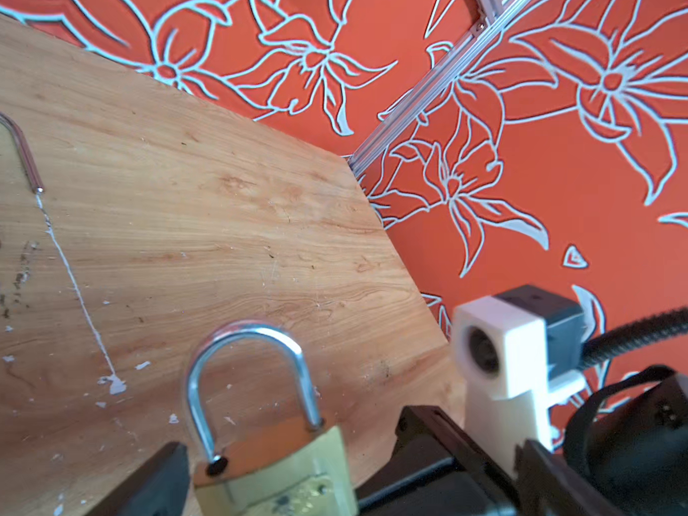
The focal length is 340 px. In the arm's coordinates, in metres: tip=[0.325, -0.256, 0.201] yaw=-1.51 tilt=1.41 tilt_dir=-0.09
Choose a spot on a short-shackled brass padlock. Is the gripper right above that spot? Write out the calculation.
Short-shackled brass padlock: pixel (277, 492)
Where the gripper would land: (281, 495)
Error right in the image ≈ -0.001 m
Error up in the image ≈ 0.001 m
Image right, in the arm's axes = (cos(yaw), sin(yaw)) = (cos(-1.51), sin(-1.51)) = (0.061, -0.998)
Image up, in the arm's axes = (-sin(yaw), cos(yaw)) = (0.998, 0.061)
Move = error right × image right + error up × image up = -0.001 × (0.061, -0.998) + 0.001 × (0.998, 0.061) = (0.001, 0.001) m
Goal = tip + move = (0.325, -0.256) + (0.001, 0.001) = (0.326, -0.255) m
Distance to move = √(0.001² + 0.001²) = 0.001 m
Lined up (within 0.02 m)? 0.001 < 0.02, so yes
